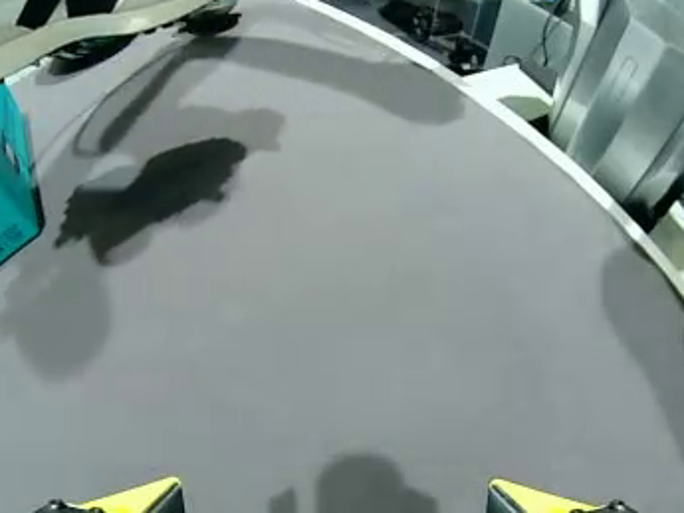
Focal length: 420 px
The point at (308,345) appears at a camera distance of 35.4 cm.
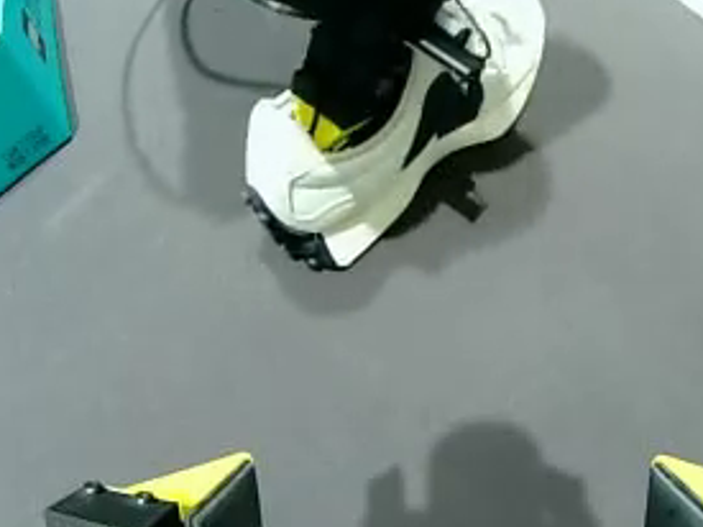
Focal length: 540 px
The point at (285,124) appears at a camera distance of 30.7 cm.
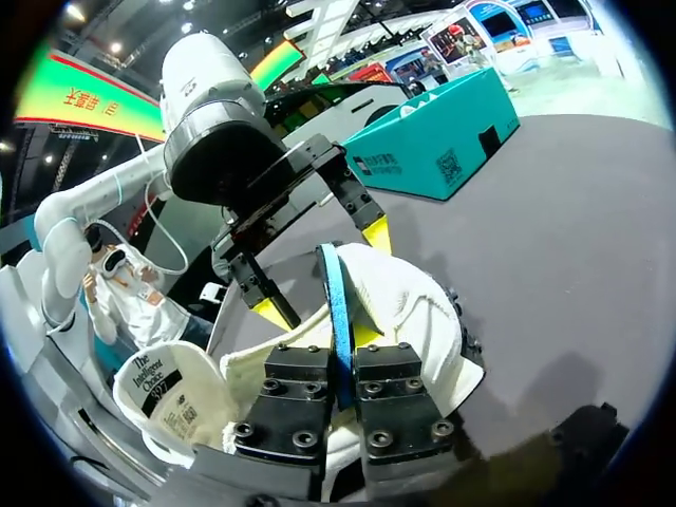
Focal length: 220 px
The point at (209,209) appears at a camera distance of 223.5 cm.
